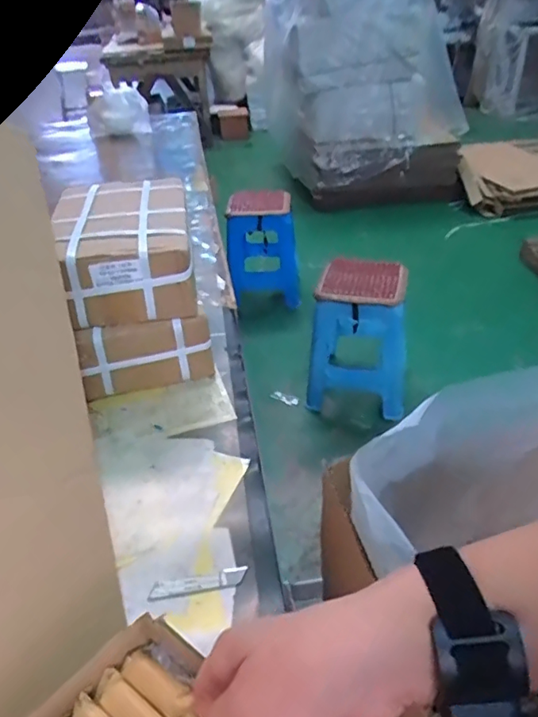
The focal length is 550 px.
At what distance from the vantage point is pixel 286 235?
7.743 ft

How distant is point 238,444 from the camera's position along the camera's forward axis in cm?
76.2

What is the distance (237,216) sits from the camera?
235.8cm

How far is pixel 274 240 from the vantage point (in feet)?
7.83

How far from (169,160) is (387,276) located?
938mm

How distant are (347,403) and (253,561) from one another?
4.149ft

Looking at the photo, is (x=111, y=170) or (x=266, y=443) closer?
(x=266, y=443)

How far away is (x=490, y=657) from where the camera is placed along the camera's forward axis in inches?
8.77

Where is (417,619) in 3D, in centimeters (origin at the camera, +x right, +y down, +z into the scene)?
(6.4, 11.3, 23.7)

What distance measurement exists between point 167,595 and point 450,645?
42.3 cm

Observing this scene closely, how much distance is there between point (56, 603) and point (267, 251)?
2.07 m

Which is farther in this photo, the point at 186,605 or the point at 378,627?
the point at 186,605

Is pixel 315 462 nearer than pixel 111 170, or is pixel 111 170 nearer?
pixel 315 462

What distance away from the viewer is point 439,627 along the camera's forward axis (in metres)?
0.23

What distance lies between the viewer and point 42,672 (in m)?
0.48

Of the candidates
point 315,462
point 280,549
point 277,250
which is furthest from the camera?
point 277,250

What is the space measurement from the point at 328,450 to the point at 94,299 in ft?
4.01

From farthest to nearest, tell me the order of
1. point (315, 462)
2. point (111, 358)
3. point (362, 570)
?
point (315, 462), point (111, 358), point (362, 570)

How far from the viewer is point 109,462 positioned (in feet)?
2.42

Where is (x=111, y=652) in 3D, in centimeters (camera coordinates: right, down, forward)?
(-11.0, 20.5, 38.1)

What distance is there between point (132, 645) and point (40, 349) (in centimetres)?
29.8

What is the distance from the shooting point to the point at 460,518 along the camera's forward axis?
641mm

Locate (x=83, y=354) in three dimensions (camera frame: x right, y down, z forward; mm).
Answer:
(-272, -6, 804)
